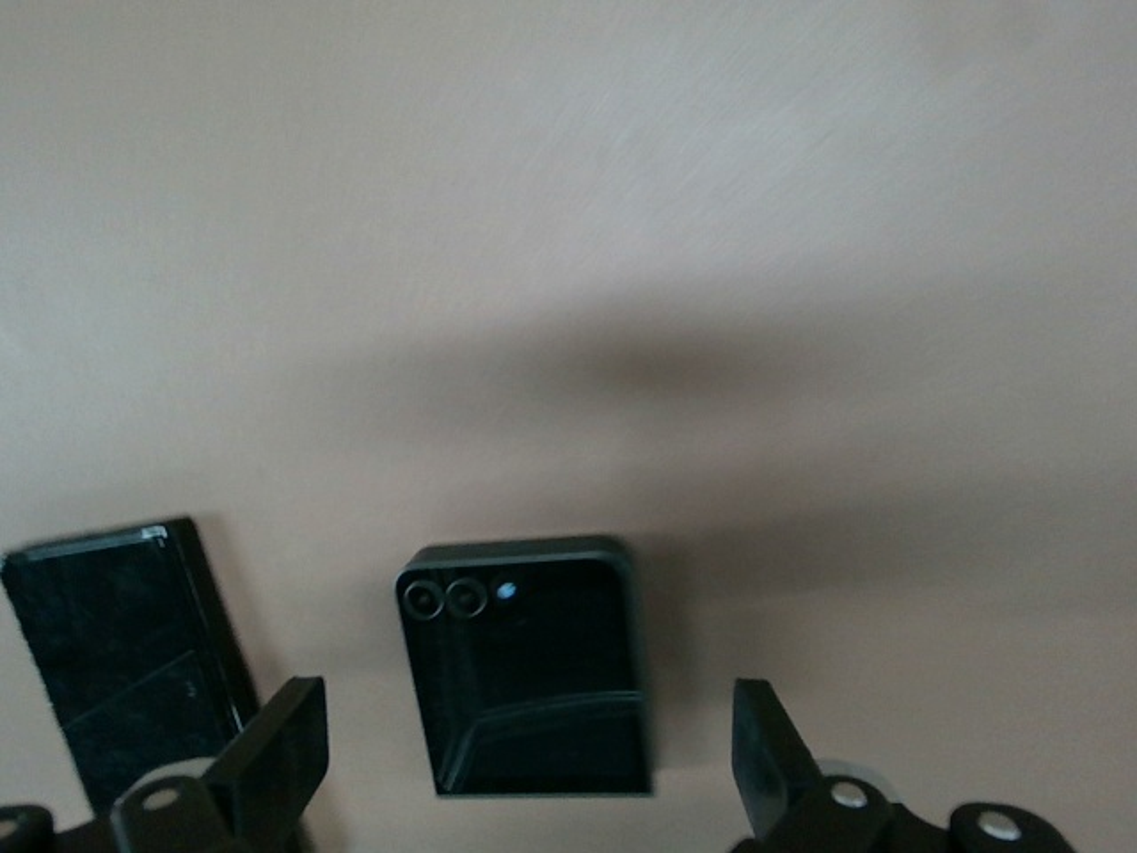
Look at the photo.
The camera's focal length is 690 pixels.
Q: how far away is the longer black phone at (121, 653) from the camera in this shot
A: 238 millimetres.
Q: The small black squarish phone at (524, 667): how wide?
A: 73 millimetres.
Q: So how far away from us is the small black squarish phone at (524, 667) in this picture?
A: 212 millimetres.
